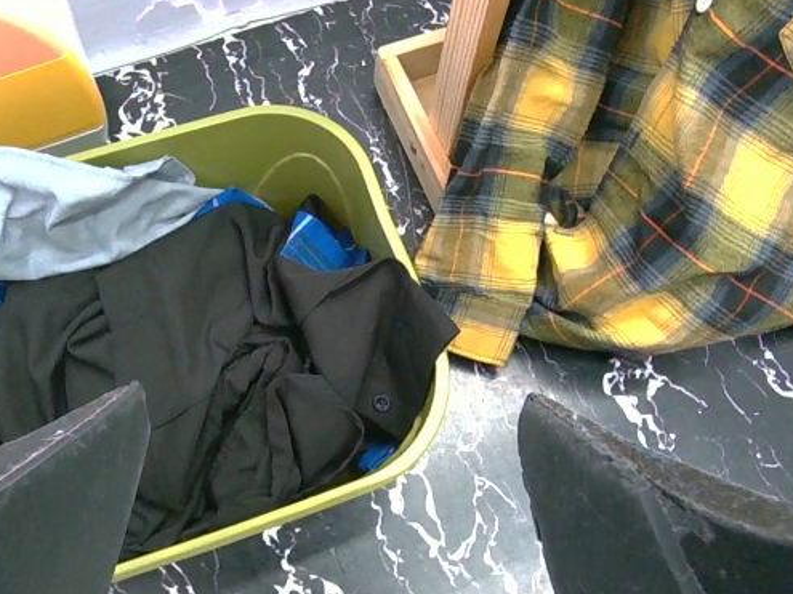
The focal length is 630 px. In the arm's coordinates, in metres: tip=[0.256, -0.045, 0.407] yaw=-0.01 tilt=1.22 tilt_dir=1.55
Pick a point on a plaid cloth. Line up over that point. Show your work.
Plaid cloth: pixel (656, 186)
Where the gripper would land: (322, 491)
Gap right in the picture ≈ 0.231 m
Gap up in the picture ≈ 0.204 m
Picture right, in the arm's axes = (cos(yaw), sin(yaw)) = (cos(-0.01), sin(-0.01)) = (1.000, -0.010)
Picture up, in the arm's axes = (-sin(yaw), cos(yaw)) = (0.010, 1.000)
Move = gap right * picture right + gap up * picture up = 0.231 * (1.000, -0.010) + 0.204 * (0.010, 1.000) = (0.233, 0.202) m
Goal = tip + move = (0.256, -0.045) + (0.233, 0.202) = (0.489, 0.157) m
Length of the move = sqrt(0.233^2 + 0.202^2) = 0.308 m
Already lined up (within 0.02 m)? 0.308 >= 0.02, so no
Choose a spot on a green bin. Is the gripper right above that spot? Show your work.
Green bin: pixel (285, 154)
Where the gripper would land: (322, 491)
Gap right in the picture ≈ -0.032 m
Gap up in the picture ≈ 0.251 m
Picture right, in the arm's axes = (cos(yaw), sin(yaw)) = (cos(-0.01), sin(-0.01)) = (1.000, -0.010)
Picture up, in the arm's axes = (-sin(yaw), cos(yaw)) = (0.010, 1.000)
Move = gap right * picture right + gap up * picture up = -0.032 * (1.000, -0.010) + 0.251 * (0.010, 1.000) = (-0.029, 0.251) m
Goal = tip + move = (0.256, -0.045) + (-0.029, 0.251) = (0.227, 0.206) m
Length of the move = sqrt((-0.029)^2 + 0.251^2) = 0.253 m
Lined up (within 0.02 m)? 0.253 >= 0.02, so no
